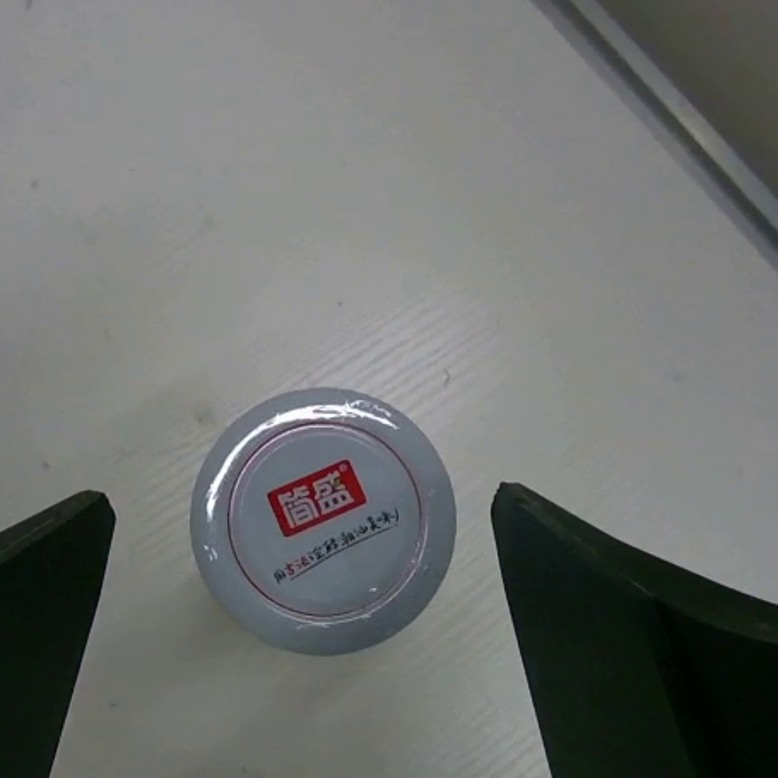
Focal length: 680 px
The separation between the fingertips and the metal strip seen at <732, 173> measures 26.0cm.
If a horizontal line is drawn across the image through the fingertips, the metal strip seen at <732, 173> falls above it.
